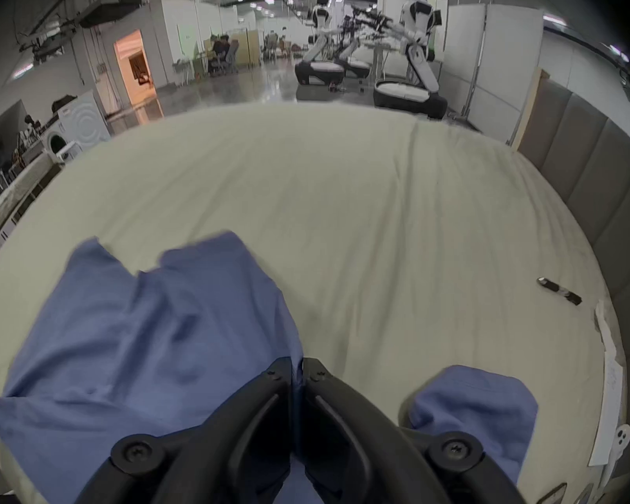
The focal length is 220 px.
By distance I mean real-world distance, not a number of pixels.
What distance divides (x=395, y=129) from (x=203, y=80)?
21.838 ft

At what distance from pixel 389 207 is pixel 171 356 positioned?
285 mm

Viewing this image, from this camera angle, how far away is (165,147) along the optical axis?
42.1cm

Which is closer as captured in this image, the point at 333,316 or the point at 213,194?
the point at 333,316

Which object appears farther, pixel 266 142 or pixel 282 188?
pixel 266 142

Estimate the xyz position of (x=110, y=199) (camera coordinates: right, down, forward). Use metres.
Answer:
(-0.387, -0.110, 0.299)

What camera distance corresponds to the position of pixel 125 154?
43.6 centimetres

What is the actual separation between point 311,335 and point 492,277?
227mm

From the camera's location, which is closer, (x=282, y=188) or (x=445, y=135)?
(x=282, y=188)

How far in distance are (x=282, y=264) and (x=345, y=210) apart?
0.352 ft

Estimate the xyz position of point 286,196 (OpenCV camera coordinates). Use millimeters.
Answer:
(-36, -73, 284)

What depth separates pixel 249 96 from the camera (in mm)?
2613

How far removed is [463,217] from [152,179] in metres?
0.52

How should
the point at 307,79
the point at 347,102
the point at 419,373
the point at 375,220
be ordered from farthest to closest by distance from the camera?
the point at 307,79 > the point at 347,102 > the point at 375,220 > the point at 419,373

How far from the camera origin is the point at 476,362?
0.16 m

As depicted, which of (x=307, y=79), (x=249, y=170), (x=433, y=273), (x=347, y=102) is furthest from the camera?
(x=307, y=79)

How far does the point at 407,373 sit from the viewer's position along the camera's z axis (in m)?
0.16

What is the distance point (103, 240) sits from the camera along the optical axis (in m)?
0.23

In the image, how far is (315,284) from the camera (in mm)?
205

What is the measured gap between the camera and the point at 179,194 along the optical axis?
0.29m

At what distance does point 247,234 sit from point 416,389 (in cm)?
22.7

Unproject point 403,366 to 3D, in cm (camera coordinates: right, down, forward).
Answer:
(7.5, 9.3, 16.0)

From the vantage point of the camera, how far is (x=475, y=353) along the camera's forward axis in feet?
0.54
